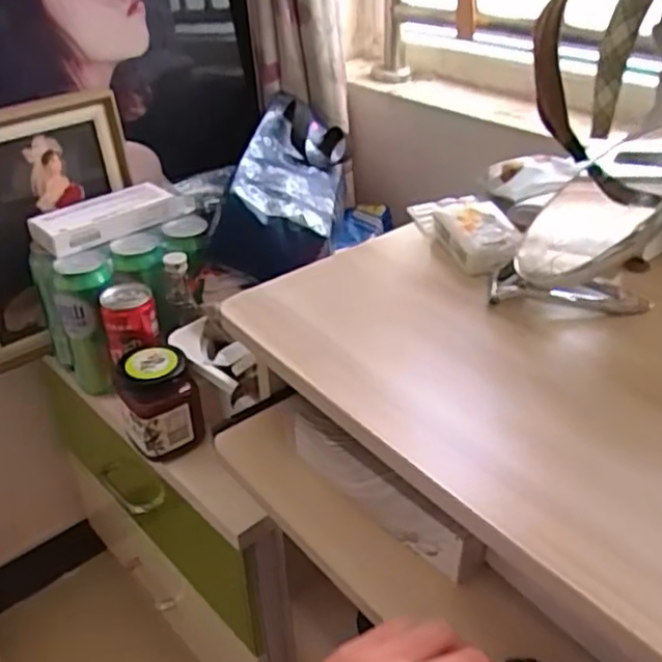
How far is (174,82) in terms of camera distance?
1364 mm

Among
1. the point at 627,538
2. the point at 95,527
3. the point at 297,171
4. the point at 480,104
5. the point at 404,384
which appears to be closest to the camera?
the point at 627,538

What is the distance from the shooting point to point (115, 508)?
1221 millimetres

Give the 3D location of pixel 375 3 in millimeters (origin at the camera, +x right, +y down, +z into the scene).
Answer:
(77, -573, 1256)

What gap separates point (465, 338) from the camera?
1.740 ft

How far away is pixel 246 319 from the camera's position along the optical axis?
53.7 centimetres

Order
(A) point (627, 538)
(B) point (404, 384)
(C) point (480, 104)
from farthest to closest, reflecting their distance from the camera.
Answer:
(C) point (480, 104) → (B) point (404, 384) → (A) point (627, 538)

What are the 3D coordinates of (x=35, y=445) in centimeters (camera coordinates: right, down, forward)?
(-42.4, 16.5, 100.4)

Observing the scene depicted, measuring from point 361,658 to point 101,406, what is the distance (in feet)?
1.926

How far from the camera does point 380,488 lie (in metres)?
0.466

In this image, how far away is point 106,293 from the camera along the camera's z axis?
0.776m

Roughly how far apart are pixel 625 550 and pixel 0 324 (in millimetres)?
805

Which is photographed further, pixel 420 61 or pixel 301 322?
pixel 420 61

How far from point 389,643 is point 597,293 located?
330 mm

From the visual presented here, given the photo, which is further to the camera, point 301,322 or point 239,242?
point 239,242

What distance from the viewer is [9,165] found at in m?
0.860

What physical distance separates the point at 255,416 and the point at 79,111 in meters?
0.505

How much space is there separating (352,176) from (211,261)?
336 mm

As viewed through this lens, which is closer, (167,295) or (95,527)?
(167,295)

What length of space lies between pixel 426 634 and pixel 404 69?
1.010 m

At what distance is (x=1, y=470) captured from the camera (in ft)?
3.274

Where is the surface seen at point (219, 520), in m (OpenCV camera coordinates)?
(-0.109, 0.185, 0.685)

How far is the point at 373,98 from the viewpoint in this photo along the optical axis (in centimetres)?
110.2
